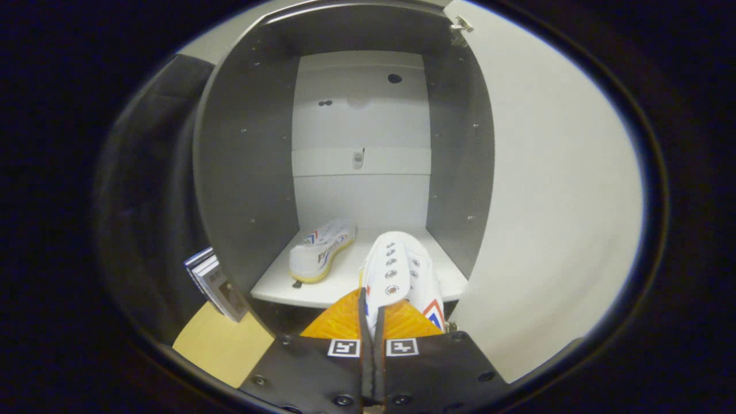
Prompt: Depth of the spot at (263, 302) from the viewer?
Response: 0.253 m

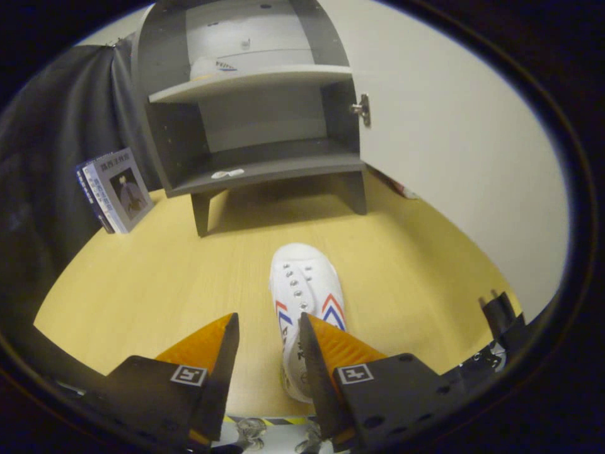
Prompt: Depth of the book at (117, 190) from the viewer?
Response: 0.376 m

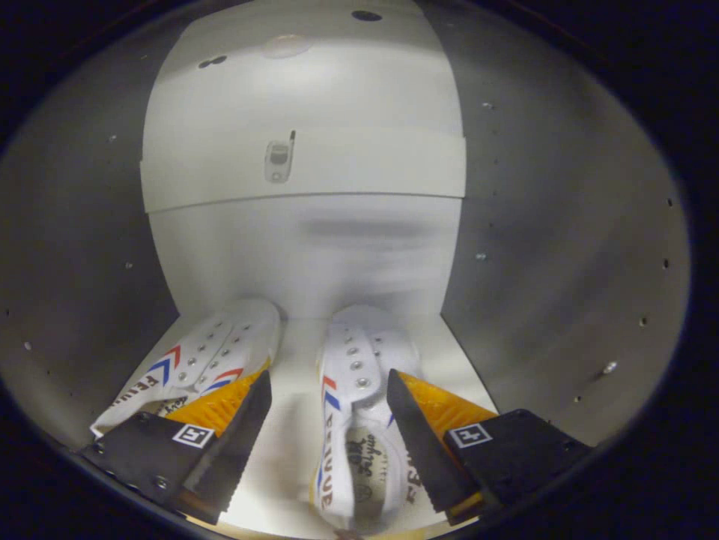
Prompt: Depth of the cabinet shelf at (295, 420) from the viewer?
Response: 0.148 m

